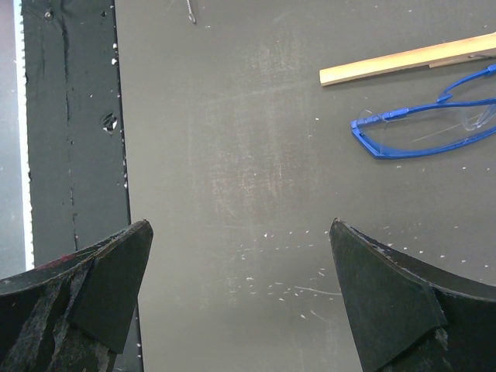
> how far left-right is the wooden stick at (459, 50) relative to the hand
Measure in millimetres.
165 millimetres right, roughly.
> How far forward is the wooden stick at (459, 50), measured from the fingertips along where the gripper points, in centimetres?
Roughly 14.6 centimetres.
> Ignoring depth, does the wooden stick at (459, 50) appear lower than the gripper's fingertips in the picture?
No.
